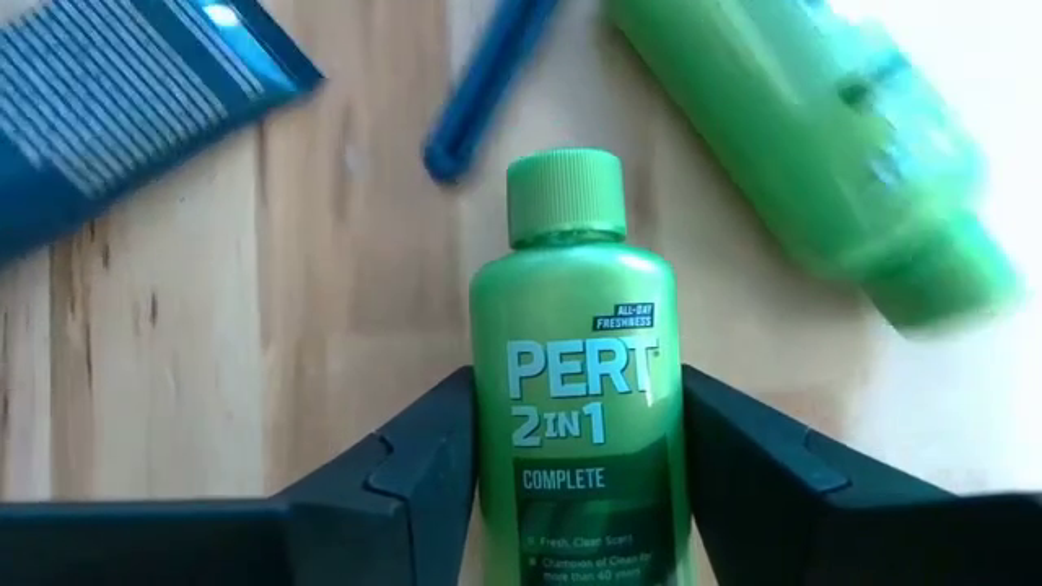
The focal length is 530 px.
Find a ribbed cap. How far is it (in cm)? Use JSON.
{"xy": [565, 194], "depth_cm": 9.0}
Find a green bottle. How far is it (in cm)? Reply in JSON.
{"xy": [573, 300], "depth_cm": 8.2}
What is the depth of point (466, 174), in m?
0.114
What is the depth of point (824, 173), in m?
0.091
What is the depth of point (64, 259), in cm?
11.0
